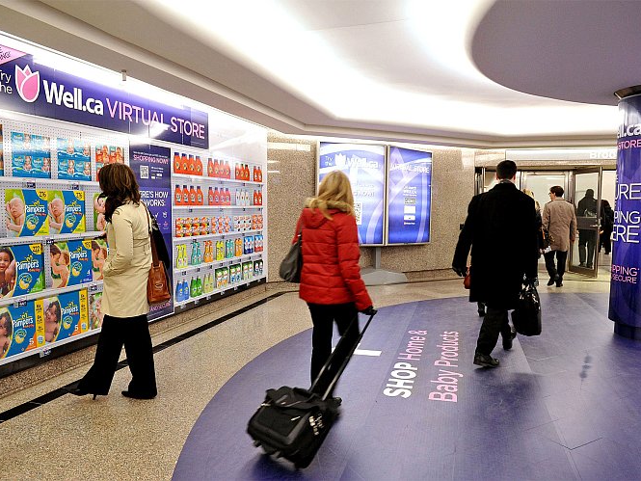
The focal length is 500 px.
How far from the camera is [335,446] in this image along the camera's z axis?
292 cm

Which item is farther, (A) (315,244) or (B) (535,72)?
(B) (535,72)

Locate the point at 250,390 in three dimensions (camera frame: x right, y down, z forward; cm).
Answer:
(-53, 113, 376)

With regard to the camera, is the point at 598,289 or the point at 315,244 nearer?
the point at 315,244

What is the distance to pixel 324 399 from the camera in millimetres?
2992

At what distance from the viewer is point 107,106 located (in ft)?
15.3

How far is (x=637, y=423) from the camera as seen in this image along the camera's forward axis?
325 cm

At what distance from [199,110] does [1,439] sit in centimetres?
423

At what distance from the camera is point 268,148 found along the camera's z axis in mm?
8056

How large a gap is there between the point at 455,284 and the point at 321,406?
22.7ft

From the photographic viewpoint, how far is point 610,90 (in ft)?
16.6

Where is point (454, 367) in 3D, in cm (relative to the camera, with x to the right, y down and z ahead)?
(116, 111, 432)

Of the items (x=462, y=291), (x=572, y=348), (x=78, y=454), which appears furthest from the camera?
(x=462, y=291)

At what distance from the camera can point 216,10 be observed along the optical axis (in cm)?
370

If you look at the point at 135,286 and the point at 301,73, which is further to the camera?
the point at 301,73

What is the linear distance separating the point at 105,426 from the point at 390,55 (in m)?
4.02

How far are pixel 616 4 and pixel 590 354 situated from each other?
322 cm

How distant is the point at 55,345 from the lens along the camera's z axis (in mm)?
4043

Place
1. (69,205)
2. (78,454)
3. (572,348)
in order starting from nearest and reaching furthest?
1. (78,454)
2. (69,205)
3. (572,348)

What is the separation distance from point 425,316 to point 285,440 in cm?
407

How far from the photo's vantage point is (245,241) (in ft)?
24.0

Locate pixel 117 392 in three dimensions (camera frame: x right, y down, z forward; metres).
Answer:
(-1.51, 1.13, 3.72)

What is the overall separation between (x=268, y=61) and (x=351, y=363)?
3049 mm
